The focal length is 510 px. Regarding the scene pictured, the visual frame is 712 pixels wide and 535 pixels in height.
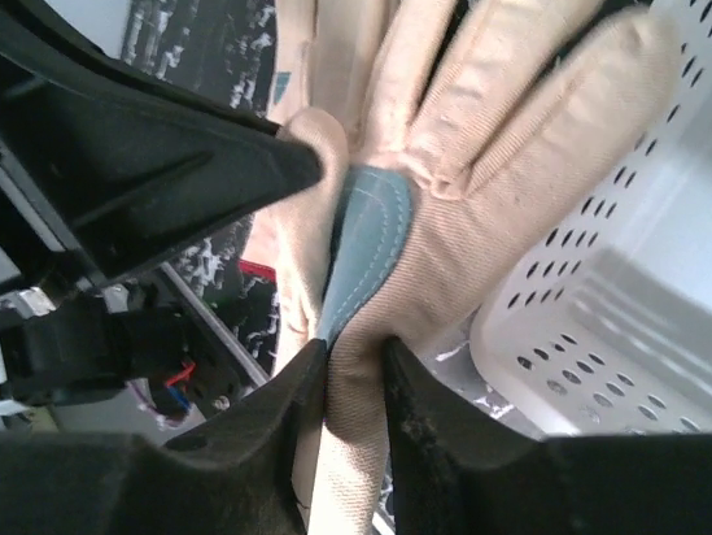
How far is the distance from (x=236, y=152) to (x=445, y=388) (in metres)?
0.11

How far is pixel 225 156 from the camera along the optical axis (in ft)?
0.55

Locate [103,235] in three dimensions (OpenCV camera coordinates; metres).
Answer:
(-0.083, -0.010, 0.167)

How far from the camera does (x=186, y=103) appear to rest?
0.567ft

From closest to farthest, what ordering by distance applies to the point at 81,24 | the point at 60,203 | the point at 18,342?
the point at 60,203 → the point at 18,342 → the point at 81,24

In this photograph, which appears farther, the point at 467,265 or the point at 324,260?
the point at 324,260

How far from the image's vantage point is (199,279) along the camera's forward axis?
0.47 m

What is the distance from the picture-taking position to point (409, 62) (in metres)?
0.15

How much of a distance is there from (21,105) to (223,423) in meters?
0.12

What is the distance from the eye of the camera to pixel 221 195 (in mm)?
174

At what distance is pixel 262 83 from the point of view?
405mm

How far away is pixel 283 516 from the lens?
0.264 feet

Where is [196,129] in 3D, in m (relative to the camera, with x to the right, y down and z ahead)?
(-0.050, -0.043, 0.162)

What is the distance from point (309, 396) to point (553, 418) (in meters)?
0.11

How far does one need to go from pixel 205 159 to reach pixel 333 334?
2.92 inches

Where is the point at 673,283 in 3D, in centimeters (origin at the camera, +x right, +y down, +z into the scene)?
(14.3, 0.7, 22.5)

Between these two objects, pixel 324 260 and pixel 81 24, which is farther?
pixel 81 24

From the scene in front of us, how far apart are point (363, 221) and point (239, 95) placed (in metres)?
0.32

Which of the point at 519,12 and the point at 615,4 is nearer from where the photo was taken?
the point at 519,12

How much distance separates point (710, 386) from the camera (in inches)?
8.59

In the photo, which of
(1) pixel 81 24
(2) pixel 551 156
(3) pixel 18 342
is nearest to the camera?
(2) pixel 551 156

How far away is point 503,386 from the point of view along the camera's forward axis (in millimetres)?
194

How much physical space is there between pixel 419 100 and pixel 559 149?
0.145 ft
